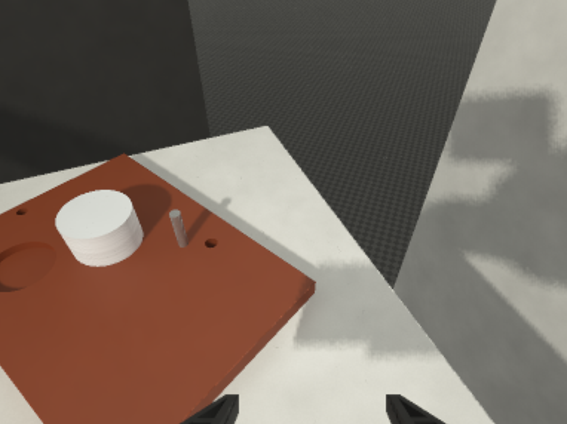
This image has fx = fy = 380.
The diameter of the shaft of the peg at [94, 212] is 4 centimeters.
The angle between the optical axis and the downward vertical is 46 deg.
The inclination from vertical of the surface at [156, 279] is 90 deg.
